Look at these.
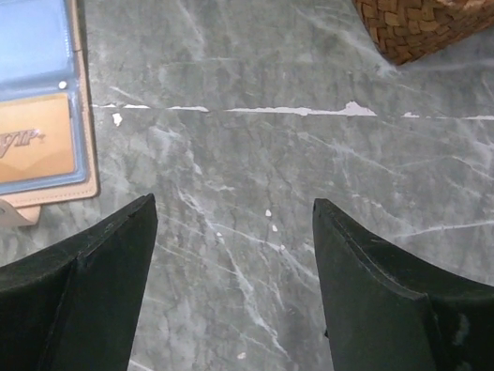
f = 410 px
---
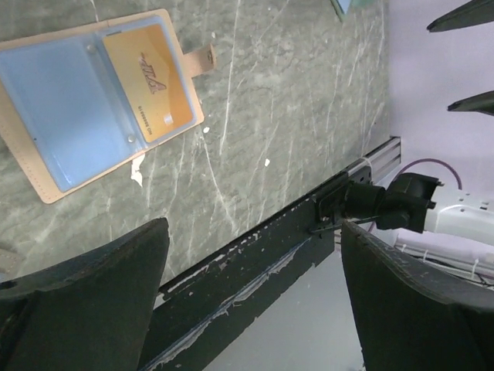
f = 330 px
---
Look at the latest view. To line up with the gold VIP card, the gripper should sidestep left.
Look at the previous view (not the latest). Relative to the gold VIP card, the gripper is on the right.
